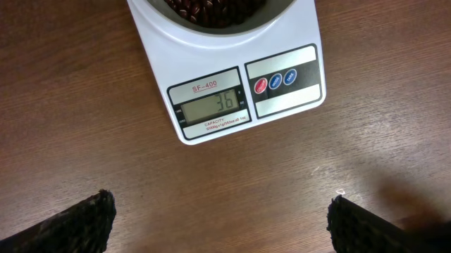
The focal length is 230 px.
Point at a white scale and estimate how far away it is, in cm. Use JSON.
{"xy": [232, 52], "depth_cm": 20.2}
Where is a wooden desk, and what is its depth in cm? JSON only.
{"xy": [84, 105], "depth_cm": 22.4}
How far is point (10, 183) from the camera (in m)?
0.237
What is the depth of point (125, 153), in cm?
24.0
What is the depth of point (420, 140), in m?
0.268
